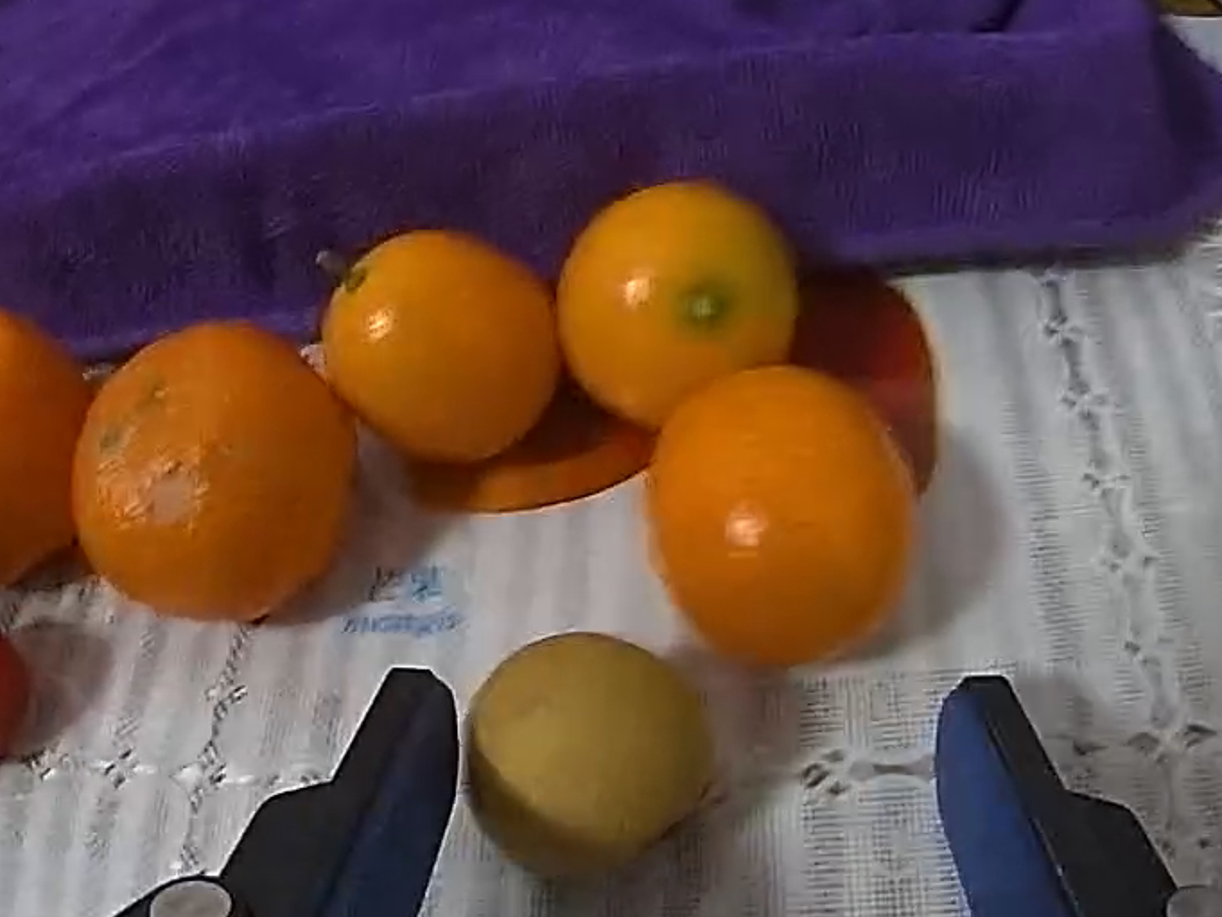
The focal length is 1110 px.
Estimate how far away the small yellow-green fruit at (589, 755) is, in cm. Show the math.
Actual size ~ 2.6 cm
Edge pixels: (568, 634), (610, 869)
Apparent size = sqrt((610 - 568)**2 + (869 - 634)**2) = 239 px
Distance from the camera = focal length * actual size / apparent size = 1110 * 2.6 / 239 = 12.1 cm
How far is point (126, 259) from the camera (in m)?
0.164
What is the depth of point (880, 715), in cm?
12.9
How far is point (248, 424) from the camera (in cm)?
13.3
